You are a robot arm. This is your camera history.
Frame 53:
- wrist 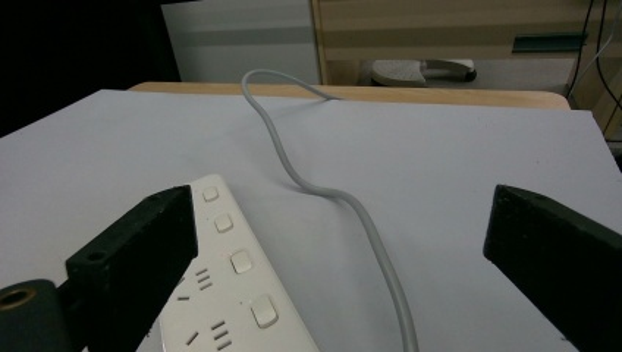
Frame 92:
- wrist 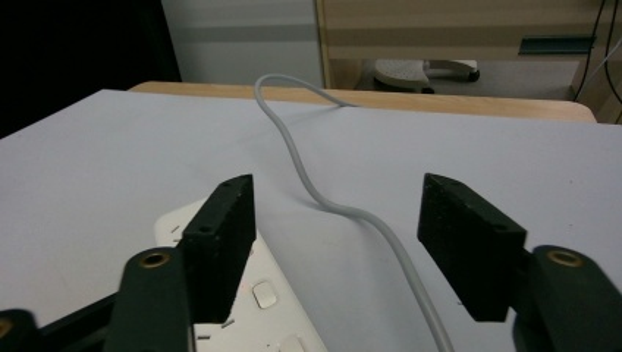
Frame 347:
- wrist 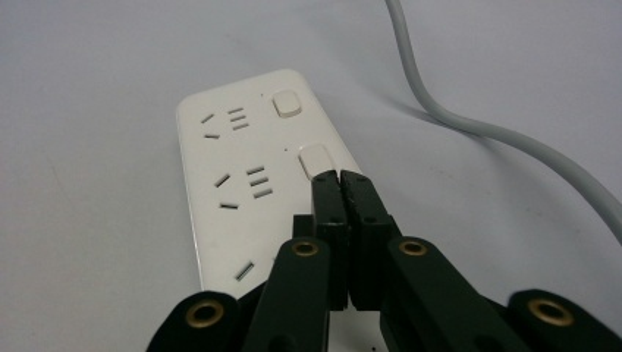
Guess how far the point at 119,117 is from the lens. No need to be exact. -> About 21 centimetres
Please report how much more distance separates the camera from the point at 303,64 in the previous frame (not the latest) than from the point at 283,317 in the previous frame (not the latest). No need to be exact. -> About 131 centimetres
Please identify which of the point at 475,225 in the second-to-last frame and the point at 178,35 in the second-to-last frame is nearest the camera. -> The point at 475,225 in the second-to-last frame
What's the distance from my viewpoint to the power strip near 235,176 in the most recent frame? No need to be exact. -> About 13 centimetres
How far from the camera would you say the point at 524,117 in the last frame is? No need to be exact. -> About 18 centimetres
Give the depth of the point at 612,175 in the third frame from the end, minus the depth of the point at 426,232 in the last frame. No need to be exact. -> 12 centimetres
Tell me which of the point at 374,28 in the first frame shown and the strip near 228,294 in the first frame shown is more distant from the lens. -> The point at 374,28 in the first frame shown
